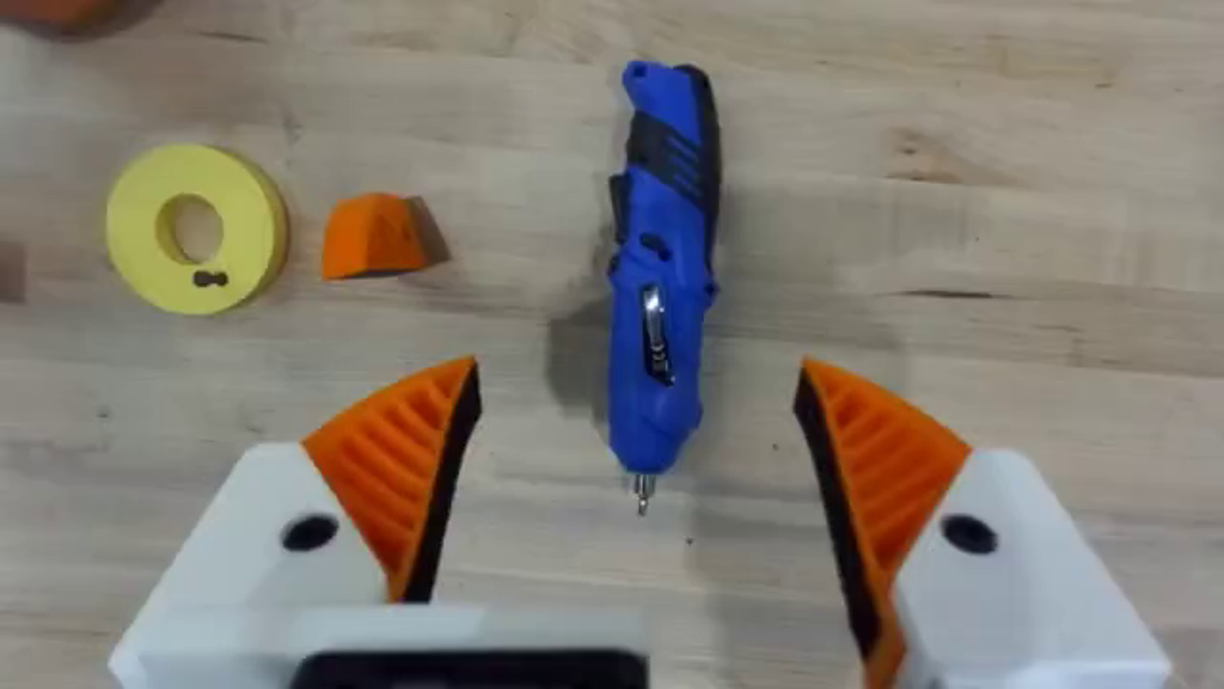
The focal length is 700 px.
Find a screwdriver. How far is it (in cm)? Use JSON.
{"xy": [660, 270], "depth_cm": 34.1}
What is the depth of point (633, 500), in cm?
39.7
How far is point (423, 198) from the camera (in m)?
0.38
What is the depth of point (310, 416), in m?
0.39
